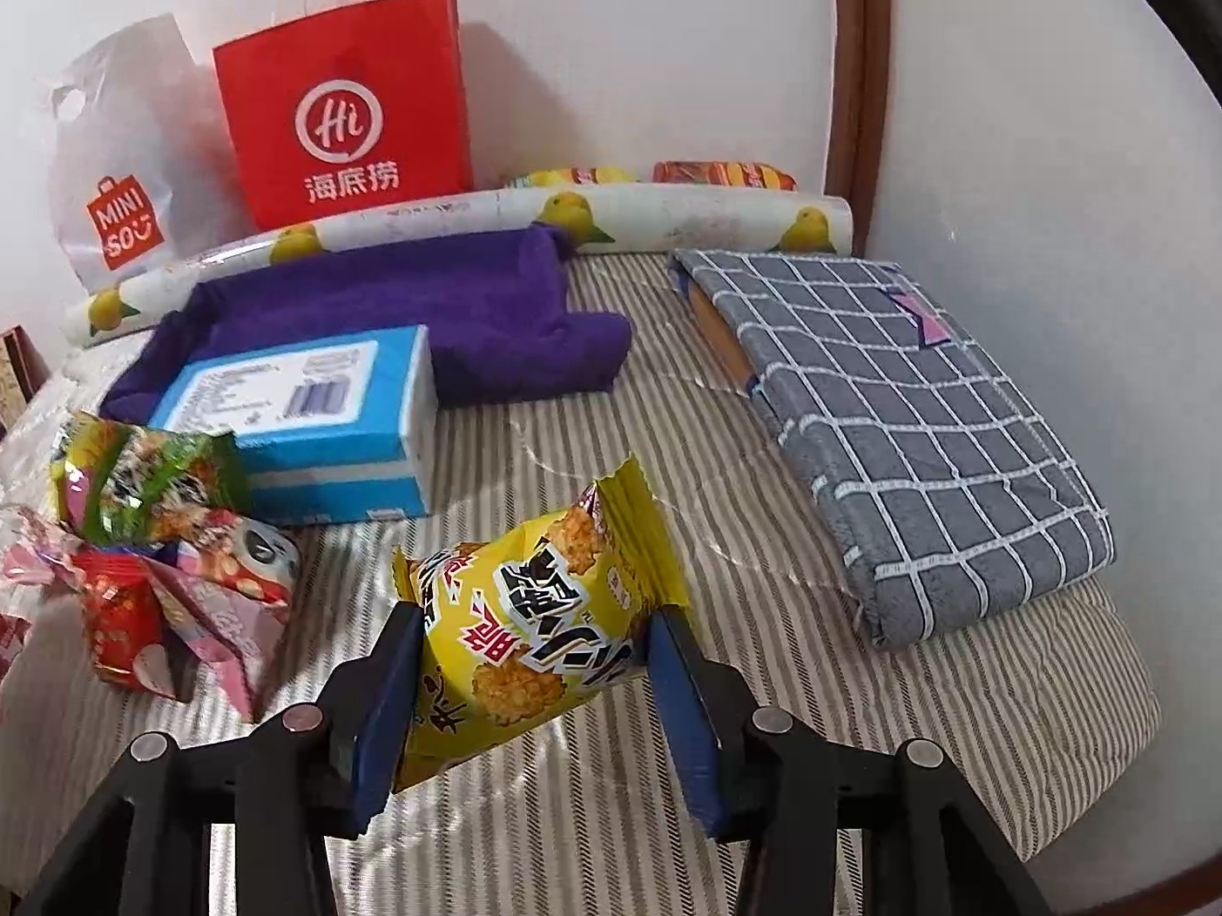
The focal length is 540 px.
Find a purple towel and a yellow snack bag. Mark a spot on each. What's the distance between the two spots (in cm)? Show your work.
Purple towel: pixel (490, 293), depth ≈ 40.8 cm
Yellow snack bag: pixel (538, 616), depth ≈ 9.6 cm
Difference in the image plane ≈ 17.7 cm
Depth difference = 40.8 - 9.6 = 31.2 cm
Total distance = sqrt(difference in the image plane^2 + depth difference^2) = sqrt(17.7^2 + 31.2^2) = 35.9 cm
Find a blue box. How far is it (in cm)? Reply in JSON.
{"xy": [331, 423], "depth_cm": 21.8}
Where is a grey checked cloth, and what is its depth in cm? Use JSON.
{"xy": [955, 505], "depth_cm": 21.0}
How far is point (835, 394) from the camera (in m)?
0.256
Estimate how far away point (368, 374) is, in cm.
24.1
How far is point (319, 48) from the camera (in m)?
0.332
